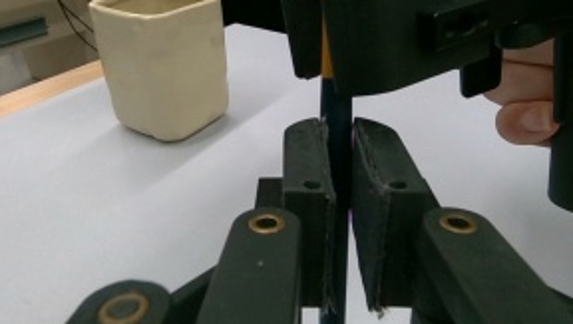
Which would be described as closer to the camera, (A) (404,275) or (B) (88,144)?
(A) (404,275)

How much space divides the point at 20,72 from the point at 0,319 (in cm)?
214.6

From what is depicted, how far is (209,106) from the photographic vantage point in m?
0.36

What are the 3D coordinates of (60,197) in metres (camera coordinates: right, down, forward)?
(-0.157, 0.024, 0.303)

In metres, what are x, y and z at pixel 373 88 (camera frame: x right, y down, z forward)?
(0.019, -0.016, 0.094)

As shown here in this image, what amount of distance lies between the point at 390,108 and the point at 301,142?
13.29 inches

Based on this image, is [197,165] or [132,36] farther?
[197,165]

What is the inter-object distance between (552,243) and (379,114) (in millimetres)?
180

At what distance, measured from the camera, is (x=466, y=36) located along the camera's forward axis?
9.4 cm

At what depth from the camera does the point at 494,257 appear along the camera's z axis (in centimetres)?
5.2

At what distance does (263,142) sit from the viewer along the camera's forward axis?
0.36 metres

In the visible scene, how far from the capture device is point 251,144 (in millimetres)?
356

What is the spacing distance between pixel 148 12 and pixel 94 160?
134 millimetres

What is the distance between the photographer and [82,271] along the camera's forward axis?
0.25m

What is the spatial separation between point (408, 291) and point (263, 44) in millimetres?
513

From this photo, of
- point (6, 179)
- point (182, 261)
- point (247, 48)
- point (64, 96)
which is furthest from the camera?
point (247, 48)

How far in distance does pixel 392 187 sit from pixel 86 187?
0.29 meters

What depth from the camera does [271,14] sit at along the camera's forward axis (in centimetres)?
120.5

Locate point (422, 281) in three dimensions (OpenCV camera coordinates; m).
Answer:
(0.020, 0.017, 0.064)

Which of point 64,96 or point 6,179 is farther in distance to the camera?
point 64,96

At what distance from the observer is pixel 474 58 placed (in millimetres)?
101

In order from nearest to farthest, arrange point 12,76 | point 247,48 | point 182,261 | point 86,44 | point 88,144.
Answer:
point 182,261
point 88,144
point 247,48
point 86,44
point 12,76

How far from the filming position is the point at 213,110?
370mm
